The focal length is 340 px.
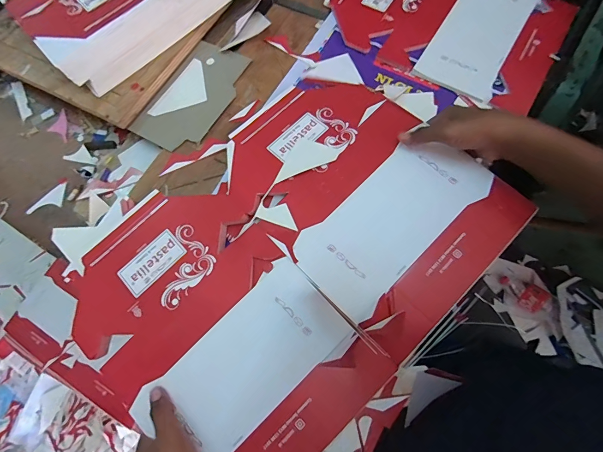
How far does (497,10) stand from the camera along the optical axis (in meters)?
0.588

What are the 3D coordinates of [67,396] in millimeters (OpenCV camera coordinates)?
(-785, 573, 1142)

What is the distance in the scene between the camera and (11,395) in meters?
1.153

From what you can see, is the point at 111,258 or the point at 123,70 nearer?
the point at 111,258

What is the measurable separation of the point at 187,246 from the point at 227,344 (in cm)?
13.9

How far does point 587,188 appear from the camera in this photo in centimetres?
38.4

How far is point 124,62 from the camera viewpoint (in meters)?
0.565

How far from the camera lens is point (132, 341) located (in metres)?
0.432

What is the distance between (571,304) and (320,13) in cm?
118.0

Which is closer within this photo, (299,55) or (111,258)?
(111,258)

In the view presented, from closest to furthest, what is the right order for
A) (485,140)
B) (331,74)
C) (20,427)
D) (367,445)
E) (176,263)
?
(367,445) → (485,140) → (176,263) → (331,74) → (20,427)

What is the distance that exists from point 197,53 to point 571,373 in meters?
0.803

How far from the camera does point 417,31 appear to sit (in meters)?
0.588

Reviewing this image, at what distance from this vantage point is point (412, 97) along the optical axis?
53.4cm

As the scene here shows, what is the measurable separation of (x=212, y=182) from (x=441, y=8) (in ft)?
1.671

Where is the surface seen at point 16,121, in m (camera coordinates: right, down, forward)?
(-0.551, -0.201, 0.657)

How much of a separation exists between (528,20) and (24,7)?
2.834 feet

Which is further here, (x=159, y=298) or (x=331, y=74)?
(x=331, y=74)

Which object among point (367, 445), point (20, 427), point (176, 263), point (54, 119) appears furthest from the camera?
point (20, 427)

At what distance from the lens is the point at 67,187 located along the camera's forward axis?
58.9 centimetres

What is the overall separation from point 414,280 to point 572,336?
103.8cm

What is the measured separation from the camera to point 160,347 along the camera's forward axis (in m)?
0.425

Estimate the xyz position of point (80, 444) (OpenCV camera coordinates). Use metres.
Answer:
(-0.692, 0.686, 1.069)
